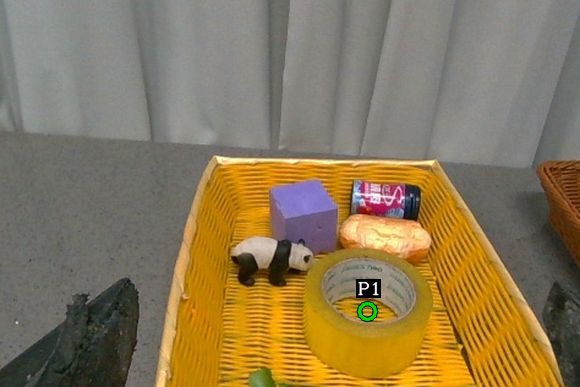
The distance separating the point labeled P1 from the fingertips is 381 millimeters.
